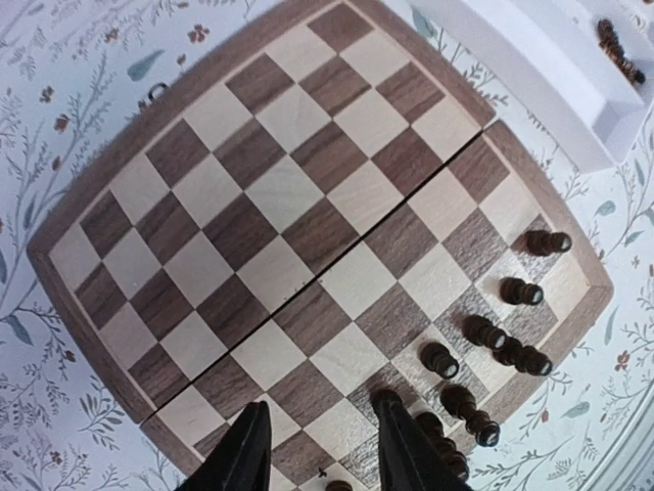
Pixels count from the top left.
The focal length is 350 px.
The distance from the fingertips to the brown-and-cream checked board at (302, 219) is 10 centimetres.
The approach depth from the fingertips to the dark pawn at (460, 403) is about 5 centimetres.
The arm's lateral step to align the jaws with the dark pawn at (460, 403) is 7 centimetres to the right.
